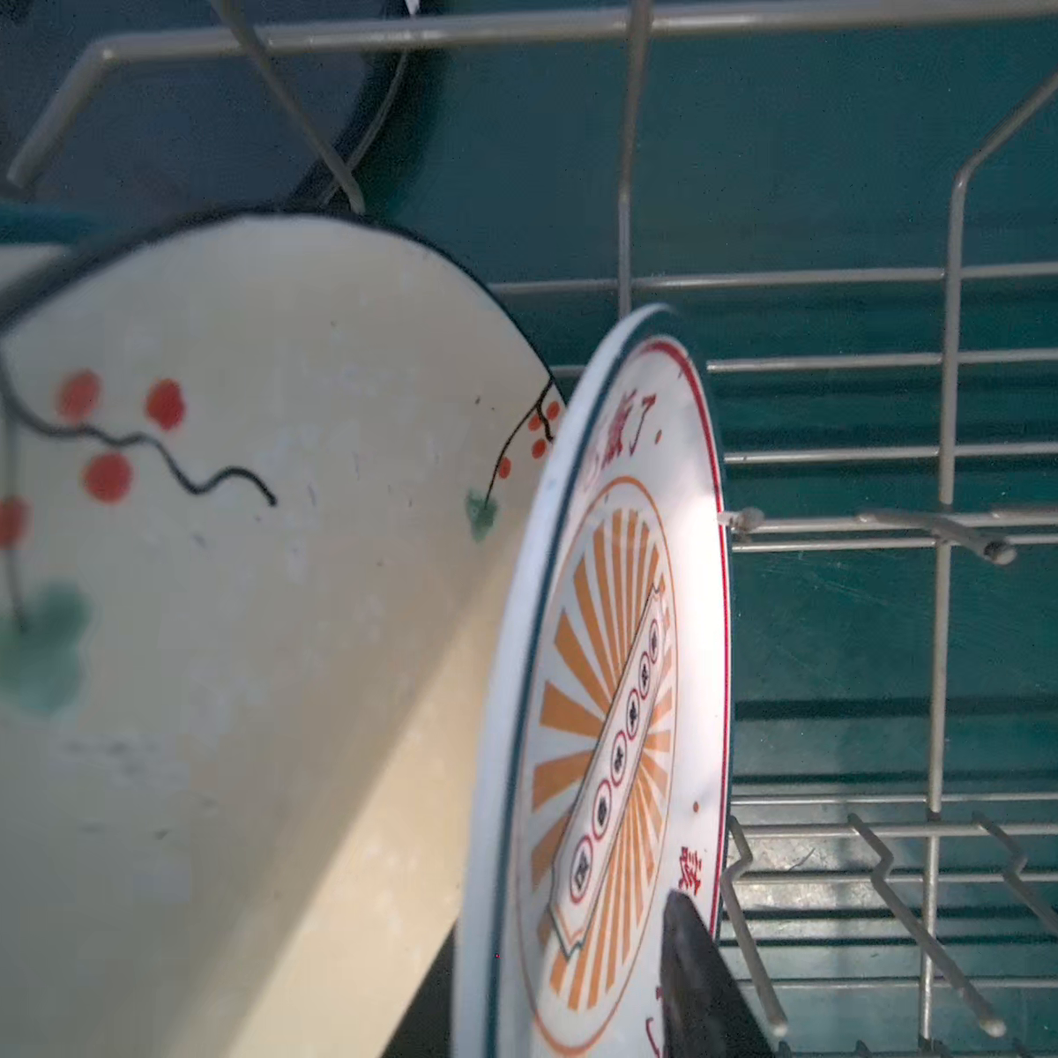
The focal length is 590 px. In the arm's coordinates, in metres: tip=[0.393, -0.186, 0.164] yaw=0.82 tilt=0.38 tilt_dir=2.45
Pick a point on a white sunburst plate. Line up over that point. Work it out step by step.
White sunburst plate: pixel (611, 563)
Where the gripper would land: (566, 934)
Offset right in the picture: about 0.009 m
Offset up in the picture: about 0.053 m
Picture right, in the arm's axes = (cos(yaw), sin(yaw)) = (cos(0.82), sin(0.82)) = (0.682, 0.731)
Picture up, in the arm's axes = (-sin(yaw), cos(yaw)) = (-0.731, 0.682)
Move = offset right * picture right + offset up * picture up = 0.009 * (0.682, 0.731) + 0.053 * (-0.731, 0.682) = (-0.033, 0.043) m
Goal = tip + move = (0.393, -0.186) + (-0.033, 0.043) = (0.360, -0.143) m
Distance to move = sqrt((-0.033)^2 + 0.043^2) = 0.054 m
Lined up before moving (within 0.02 m)? 0.054 >= 0.02, so no
